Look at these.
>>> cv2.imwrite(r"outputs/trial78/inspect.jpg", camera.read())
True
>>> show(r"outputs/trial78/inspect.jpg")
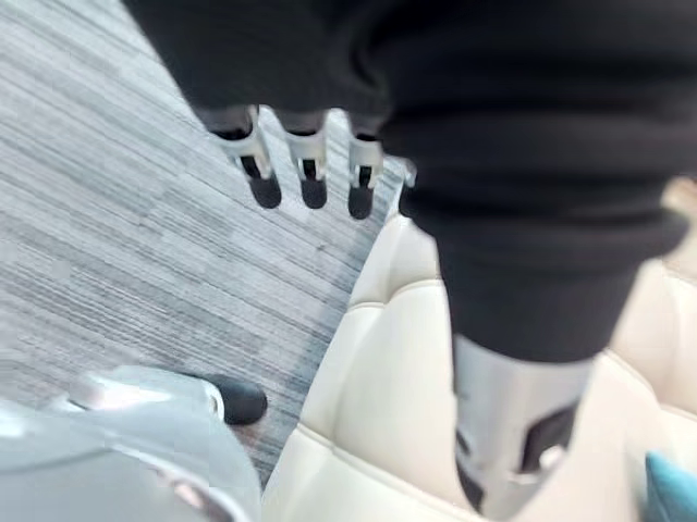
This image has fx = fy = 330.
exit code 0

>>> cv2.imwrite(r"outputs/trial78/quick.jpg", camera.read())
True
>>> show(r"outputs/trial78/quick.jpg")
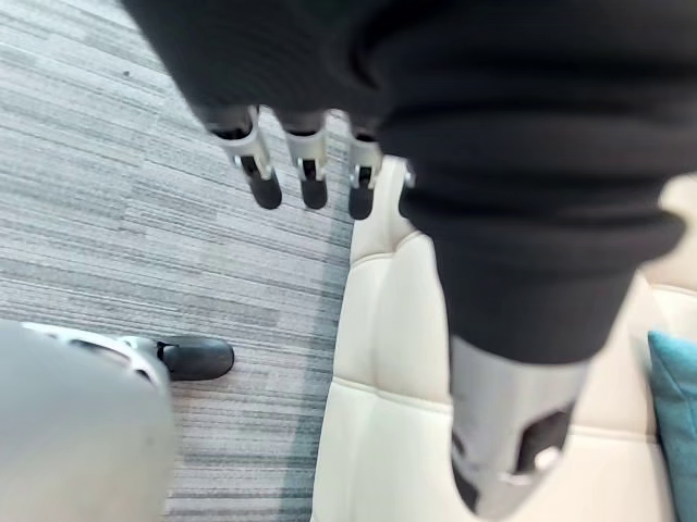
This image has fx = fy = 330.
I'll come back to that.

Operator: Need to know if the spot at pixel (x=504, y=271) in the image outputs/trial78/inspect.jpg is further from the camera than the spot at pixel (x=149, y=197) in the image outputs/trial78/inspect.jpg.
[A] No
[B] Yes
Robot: A
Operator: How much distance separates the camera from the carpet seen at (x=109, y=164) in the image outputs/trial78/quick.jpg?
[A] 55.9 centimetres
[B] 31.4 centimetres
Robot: A
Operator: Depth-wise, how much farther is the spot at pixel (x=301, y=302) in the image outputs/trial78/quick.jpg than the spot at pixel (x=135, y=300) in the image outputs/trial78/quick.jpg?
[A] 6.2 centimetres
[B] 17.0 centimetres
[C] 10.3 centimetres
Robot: C
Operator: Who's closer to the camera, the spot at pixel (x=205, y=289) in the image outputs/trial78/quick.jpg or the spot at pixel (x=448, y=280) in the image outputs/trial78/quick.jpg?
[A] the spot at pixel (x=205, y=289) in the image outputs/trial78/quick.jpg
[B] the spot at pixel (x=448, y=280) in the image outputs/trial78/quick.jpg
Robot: B
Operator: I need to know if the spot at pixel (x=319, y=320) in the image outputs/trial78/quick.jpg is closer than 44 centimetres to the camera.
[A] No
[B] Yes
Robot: A
